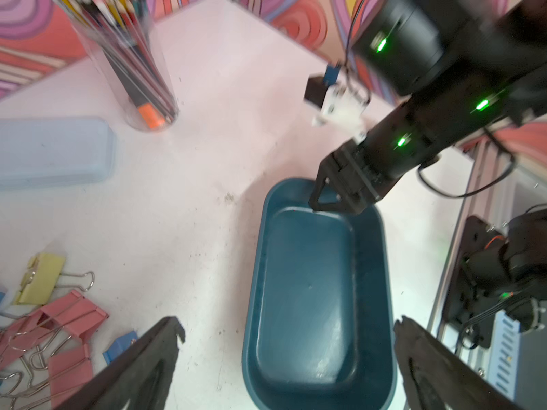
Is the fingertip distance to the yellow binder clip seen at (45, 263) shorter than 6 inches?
No
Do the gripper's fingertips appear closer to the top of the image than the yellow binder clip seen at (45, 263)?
No
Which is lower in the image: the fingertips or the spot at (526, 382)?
The spot at (526, 382)
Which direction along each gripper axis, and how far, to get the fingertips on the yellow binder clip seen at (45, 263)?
Left 10.8 inches, down 3.6 inches, forward 5.6 inches
